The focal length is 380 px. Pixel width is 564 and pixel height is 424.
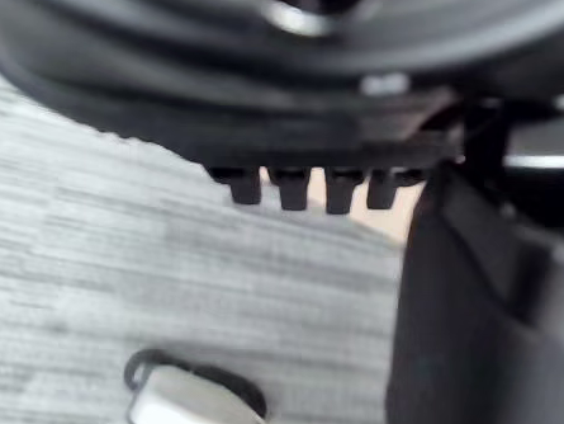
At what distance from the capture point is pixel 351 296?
618 mm

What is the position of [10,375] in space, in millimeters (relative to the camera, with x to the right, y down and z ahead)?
(-320, 195, 472)

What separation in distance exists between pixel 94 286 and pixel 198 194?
7.61 inches

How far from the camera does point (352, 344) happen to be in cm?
58.9

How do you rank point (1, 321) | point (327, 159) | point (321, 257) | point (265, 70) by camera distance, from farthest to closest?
point (321, 257), point (1, 321), point (327, 159), point (265, 70)

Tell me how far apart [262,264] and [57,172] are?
1.049ft

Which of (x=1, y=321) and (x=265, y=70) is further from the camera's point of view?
(x=1, y=321)

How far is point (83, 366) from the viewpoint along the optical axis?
493 mm

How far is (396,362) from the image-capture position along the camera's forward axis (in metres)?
0.088

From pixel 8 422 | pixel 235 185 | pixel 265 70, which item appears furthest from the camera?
pixel 8 422

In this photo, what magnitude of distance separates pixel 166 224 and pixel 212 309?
0.145m

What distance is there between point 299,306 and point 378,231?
0.206 metres

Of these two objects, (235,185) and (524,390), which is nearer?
(524,390)

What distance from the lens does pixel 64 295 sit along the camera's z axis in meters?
0.518

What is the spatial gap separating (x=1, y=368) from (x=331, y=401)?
42.3 centimetres

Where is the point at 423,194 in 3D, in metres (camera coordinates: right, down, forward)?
(0.029, -0.003, 0.074)

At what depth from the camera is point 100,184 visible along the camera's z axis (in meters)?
0.584

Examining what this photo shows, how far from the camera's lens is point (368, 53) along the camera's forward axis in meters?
0.046

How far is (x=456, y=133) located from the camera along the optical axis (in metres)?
0.062

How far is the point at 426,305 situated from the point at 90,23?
0.223 feet

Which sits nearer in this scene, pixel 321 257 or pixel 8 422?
pixel 8 422

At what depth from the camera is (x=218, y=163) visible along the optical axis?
0.077 m

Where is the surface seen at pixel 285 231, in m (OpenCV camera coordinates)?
(0.007, 0.035, 0.630)
